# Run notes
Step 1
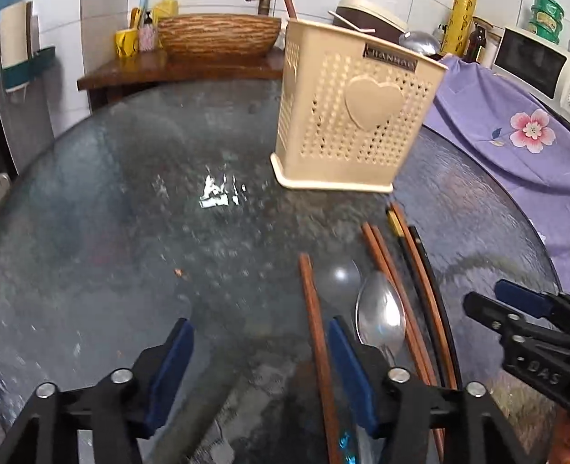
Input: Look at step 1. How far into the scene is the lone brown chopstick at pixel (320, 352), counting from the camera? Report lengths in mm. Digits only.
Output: 154
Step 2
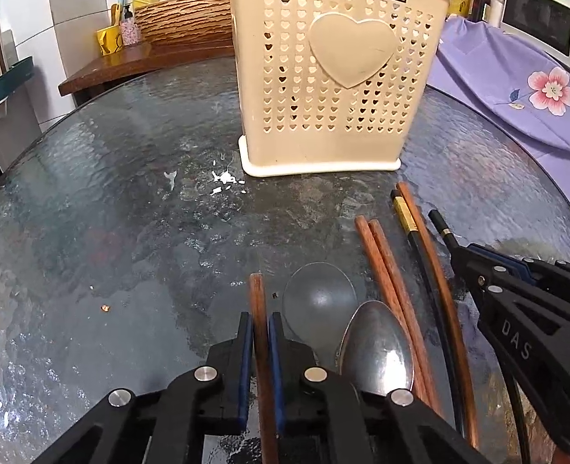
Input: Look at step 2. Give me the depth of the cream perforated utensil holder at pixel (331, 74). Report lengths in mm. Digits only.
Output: 150
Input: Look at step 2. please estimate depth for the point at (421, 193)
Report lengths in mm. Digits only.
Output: 207
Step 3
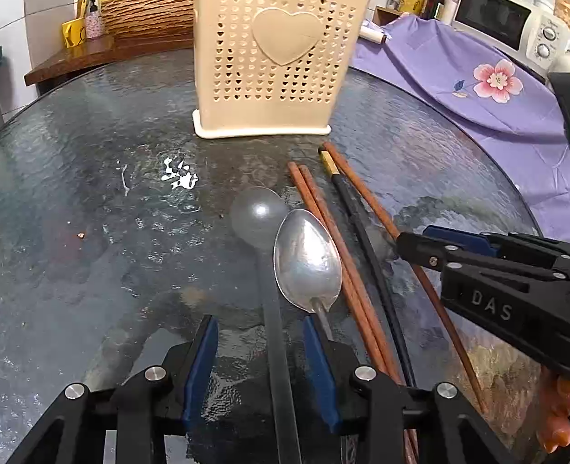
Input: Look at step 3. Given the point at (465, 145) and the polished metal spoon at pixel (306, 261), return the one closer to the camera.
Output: polished metal spoon at pixel (306, 261)
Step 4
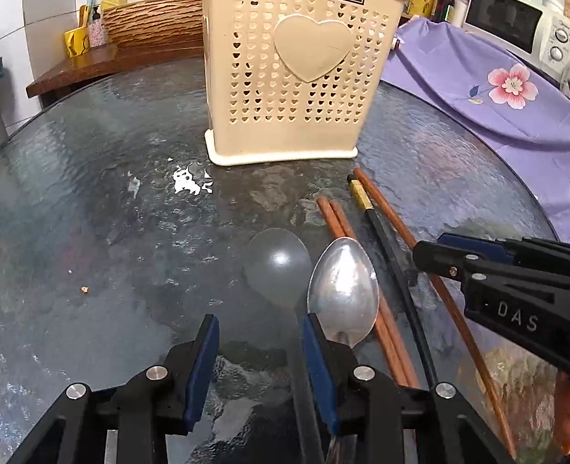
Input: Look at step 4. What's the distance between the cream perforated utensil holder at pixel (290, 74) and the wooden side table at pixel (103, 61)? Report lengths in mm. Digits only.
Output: 632
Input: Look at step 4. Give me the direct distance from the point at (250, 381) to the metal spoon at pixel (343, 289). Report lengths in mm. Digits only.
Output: 61
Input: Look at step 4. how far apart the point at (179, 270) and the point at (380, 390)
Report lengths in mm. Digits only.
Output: 118
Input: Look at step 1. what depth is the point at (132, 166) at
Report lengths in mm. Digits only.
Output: 259
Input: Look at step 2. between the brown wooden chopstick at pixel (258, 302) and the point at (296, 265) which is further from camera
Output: point at (296, 265)
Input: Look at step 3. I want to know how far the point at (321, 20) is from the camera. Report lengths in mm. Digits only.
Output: 172
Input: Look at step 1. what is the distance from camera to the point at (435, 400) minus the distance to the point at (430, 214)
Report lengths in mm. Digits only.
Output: -223
